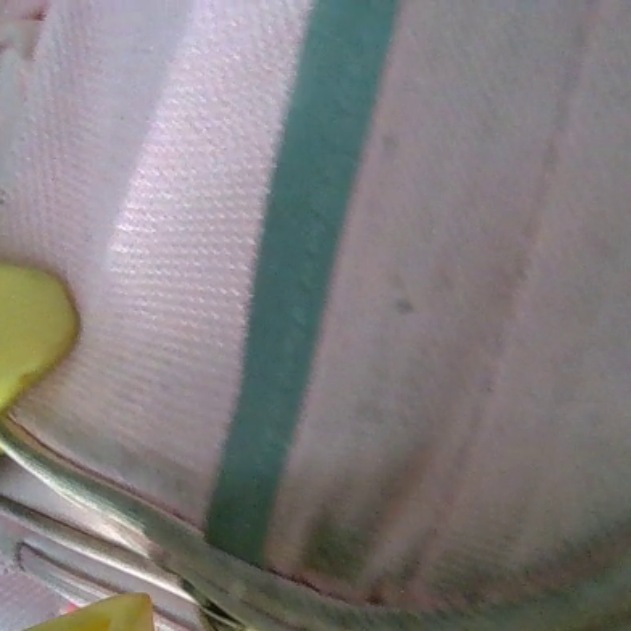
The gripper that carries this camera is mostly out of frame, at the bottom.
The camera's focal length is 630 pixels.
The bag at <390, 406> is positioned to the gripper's right.
